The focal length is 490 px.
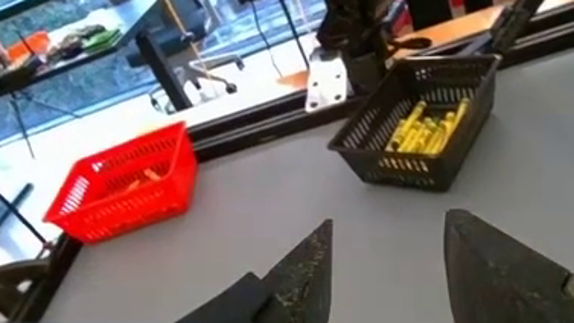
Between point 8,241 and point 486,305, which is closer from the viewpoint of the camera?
point 486,305

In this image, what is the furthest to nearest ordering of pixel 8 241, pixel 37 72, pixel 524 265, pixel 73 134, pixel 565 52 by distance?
pixel 73 134, pixel 8 241, pixel 37 72, pixel 565 52, pixel 524 265

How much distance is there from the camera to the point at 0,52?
2.12 m

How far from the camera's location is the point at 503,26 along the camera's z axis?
499mm

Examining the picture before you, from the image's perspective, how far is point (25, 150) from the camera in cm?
355.2

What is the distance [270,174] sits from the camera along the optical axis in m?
0.54

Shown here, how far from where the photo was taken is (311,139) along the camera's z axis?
563mm

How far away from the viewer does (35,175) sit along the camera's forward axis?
3103 mm

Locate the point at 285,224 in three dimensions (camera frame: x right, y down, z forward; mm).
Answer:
(0, 58, 462)

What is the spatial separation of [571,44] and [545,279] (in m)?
0.53

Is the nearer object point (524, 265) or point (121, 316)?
point (524, 265)

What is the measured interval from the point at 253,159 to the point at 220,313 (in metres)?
0.52

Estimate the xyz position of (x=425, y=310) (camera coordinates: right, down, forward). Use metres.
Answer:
(0.095, 0.101, 0.329)

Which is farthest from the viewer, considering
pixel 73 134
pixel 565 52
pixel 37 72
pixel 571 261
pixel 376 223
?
pixel 73 134

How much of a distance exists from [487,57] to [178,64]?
2189 mm

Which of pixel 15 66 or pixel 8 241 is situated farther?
pixel 8 241

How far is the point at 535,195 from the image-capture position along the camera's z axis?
0.36 meters

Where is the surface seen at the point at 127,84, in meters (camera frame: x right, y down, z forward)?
(-1.093, -0.534, 3.505)

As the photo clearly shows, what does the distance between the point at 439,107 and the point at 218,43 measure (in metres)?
2.82

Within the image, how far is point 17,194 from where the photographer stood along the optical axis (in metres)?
2.99

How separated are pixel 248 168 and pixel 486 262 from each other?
1.631 feet

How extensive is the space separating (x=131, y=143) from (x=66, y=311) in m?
0.21

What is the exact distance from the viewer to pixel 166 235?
526 millimetres
